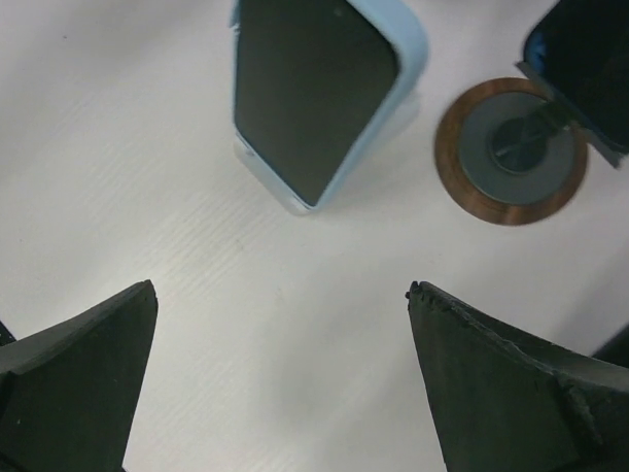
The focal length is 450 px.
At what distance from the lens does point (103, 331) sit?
10.3 cm

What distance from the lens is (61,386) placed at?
0.083 metres

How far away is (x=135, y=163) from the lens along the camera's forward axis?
283 millimetres

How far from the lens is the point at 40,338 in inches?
3.60

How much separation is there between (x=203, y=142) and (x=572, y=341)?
0.260 meters

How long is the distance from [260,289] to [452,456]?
17.8 cm

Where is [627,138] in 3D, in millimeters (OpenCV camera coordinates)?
(139, -43, 206)

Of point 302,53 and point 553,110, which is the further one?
point 553,110

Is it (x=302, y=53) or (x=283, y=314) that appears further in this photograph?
(x=283, y=314)

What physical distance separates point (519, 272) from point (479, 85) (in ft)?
0.395

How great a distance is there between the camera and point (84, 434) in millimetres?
93

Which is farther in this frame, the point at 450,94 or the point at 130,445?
the point at 450,94

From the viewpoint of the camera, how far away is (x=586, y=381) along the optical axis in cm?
6.9

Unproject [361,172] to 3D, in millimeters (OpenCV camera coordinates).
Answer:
(29, -40, 285)

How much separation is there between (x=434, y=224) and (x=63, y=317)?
24.2 cm

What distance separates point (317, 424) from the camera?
0.883 feet

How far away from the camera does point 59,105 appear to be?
0.285 metres

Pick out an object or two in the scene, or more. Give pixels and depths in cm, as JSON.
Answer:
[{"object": "blue phone", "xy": [316, 89], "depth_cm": 16.7}]
